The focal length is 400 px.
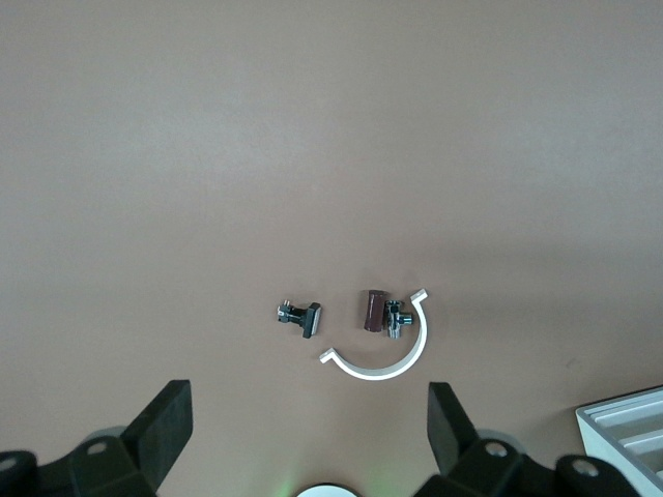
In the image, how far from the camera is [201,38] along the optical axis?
1.921 ft

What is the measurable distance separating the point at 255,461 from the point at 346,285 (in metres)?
0.355

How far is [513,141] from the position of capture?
59.3 cm

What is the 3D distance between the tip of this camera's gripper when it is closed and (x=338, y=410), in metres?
0.550

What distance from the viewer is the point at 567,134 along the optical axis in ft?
1.929

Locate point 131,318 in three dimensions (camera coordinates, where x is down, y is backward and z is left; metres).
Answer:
(0.109, -0.662, 0.338)

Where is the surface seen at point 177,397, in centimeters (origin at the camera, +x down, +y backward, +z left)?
(4.9, -13.6, 5.4)

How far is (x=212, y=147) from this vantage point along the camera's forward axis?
611 millimetres

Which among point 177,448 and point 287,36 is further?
point 287,36

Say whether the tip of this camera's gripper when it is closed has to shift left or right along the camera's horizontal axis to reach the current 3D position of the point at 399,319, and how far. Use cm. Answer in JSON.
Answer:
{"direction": "right", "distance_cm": 11.1}

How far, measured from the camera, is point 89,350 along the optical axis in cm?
67.5

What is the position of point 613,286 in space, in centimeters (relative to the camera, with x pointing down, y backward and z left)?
(5.2, -62.2, -43.6)

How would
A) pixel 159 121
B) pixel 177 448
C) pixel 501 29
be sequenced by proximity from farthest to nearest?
pixel 159 121 → pixel 501 29 → pixel 177 448

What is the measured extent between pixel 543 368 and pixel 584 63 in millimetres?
467

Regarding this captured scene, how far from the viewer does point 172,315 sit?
2.160 feet

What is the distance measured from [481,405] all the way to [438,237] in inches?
11.51

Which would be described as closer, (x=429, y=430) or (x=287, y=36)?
(x=429, y=430)

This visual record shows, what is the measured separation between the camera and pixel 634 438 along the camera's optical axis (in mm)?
570

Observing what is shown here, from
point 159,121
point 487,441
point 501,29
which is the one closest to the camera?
point 487,441

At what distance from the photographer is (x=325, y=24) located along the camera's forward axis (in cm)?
57.6

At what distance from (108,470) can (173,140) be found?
59.5cm

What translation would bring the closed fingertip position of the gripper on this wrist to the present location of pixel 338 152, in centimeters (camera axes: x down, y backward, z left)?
(-21.3, -44.1, -1.6)

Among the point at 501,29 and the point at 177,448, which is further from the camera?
the point at 501,29

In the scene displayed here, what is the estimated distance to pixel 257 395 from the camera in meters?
0.676

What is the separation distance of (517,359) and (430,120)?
0.405 m

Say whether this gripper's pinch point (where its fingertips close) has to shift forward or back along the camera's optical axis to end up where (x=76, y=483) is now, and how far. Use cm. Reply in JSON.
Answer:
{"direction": "back", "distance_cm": 7.1}

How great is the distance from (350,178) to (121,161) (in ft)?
1.170
